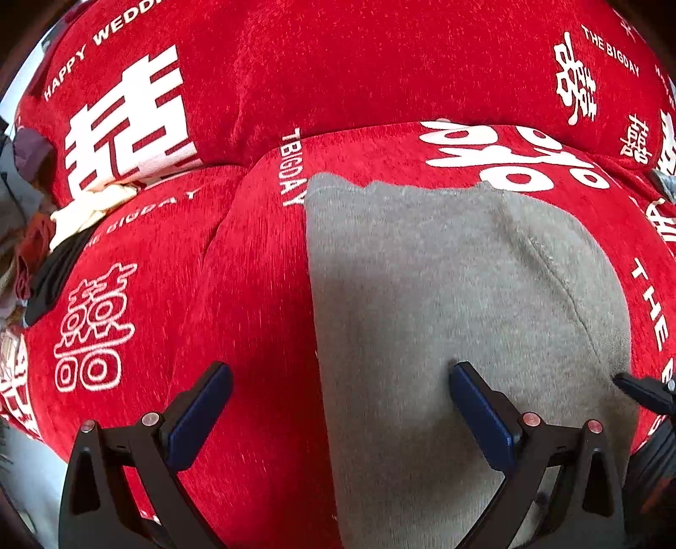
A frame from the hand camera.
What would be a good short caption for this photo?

Robot grippers over folded fabric

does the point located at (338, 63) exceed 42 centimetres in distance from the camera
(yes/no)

No

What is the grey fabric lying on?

The grey fabric is lying on a red surface with white lettering and symbols.

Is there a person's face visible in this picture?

No, there is no face visible in the picture.

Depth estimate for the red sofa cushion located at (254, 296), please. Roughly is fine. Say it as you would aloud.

Twenty centimetres

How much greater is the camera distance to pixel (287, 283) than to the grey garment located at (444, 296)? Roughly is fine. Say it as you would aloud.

Seven centimetres

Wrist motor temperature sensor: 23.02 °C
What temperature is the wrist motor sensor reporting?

23.02 °C

